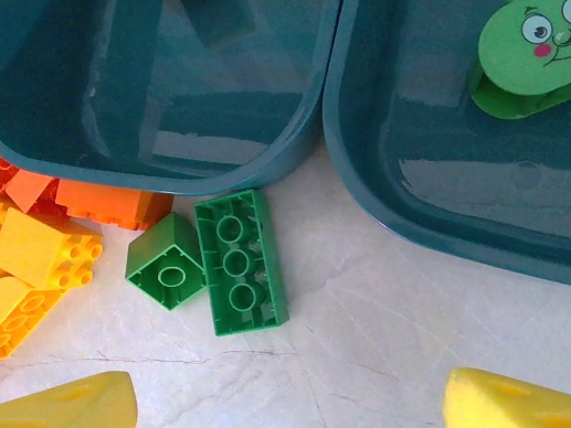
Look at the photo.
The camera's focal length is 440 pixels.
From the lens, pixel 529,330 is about 7.3 in away.
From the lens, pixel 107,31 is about 9.9 in away.
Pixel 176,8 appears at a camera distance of 9.6 in.
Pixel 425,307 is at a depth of 7.8 in.
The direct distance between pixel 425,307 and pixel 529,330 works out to 1.7 in.
